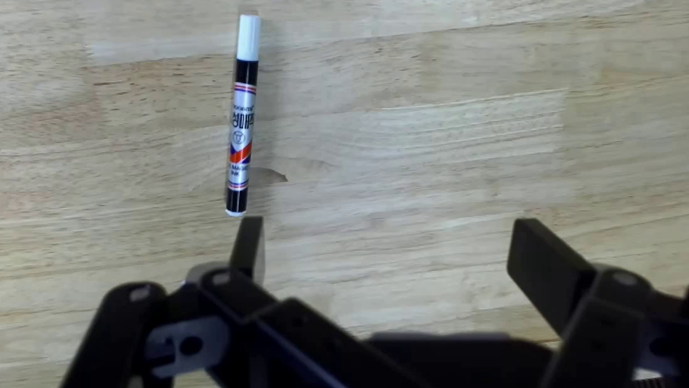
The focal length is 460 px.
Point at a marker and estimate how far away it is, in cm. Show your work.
Location: (242, 114)
Edge pixels: (234, 216), (250, 14)
Span in pixels = √((250 − 234)² + (216 − 14)²) = 203 px
True span ≈ 14.6 cm
Distance from the camera = focal length × true span ÷ span in pixels = 460 × 14.6 ÷ 203 = 33.1 cm
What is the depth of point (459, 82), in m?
0.339
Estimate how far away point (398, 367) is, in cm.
7.6
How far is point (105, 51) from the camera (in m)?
0.311
